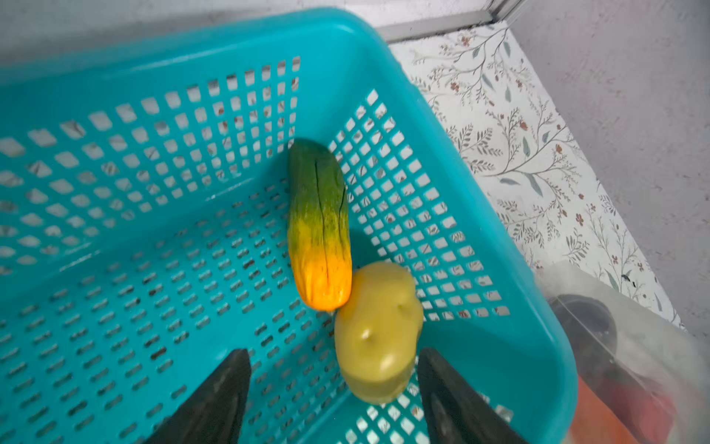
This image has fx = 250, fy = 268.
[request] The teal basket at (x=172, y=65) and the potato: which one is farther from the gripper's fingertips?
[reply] the teal basket
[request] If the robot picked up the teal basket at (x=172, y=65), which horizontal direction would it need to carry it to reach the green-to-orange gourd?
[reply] right
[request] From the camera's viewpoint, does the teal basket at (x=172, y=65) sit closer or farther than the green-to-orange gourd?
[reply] closer
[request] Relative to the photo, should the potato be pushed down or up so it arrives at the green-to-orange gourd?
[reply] up
